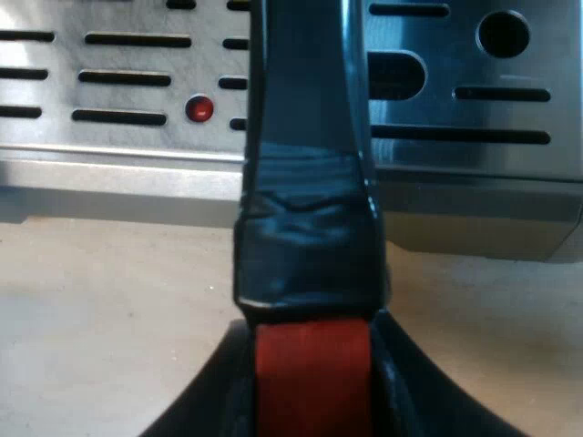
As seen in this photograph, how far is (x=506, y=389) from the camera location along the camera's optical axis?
24.0 centimetres

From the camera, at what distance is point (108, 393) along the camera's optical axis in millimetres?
252

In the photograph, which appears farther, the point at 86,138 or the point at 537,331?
the point at 537,331

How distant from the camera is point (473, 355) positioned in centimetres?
24.3

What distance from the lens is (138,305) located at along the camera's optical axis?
0.258m

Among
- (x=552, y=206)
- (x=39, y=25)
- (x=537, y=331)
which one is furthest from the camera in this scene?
(x=537, y=331)

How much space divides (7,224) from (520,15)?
24.3 cm

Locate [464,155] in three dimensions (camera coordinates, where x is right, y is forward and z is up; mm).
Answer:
(59, 200, 26)

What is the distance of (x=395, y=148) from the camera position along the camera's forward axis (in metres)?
0.202

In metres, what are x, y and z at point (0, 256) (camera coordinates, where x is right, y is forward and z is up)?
(-0.142, 0.267, -0.013)

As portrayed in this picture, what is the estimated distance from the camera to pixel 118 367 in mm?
254

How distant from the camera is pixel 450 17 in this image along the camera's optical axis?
0.209m

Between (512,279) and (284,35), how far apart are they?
17.3cm

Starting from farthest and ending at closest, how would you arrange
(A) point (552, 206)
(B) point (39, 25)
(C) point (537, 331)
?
(C) point (537, 331) → (B) point (39, 25) → (A) point (552, 206)

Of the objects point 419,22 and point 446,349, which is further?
point 446,349

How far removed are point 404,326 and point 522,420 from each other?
0.062m

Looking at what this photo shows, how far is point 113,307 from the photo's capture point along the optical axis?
0.259 metres

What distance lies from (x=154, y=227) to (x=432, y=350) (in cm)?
13.9

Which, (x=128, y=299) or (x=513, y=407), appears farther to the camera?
(x=128, y=299)

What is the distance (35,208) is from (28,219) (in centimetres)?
3.9

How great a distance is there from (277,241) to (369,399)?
3.1 centimetres

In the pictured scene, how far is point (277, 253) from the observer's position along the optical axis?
10.0 cm

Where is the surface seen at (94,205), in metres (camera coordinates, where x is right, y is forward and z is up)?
(-0.083, 0.226, 0.009)
